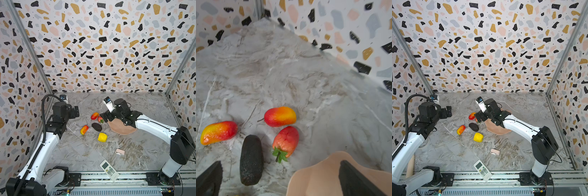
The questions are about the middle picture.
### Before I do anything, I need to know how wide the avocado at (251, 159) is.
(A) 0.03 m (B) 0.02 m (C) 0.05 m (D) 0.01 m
(C) 0.05 m

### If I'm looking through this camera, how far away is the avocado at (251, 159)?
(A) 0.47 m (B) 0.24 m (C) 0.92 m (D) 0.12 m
(B) 0.24 m

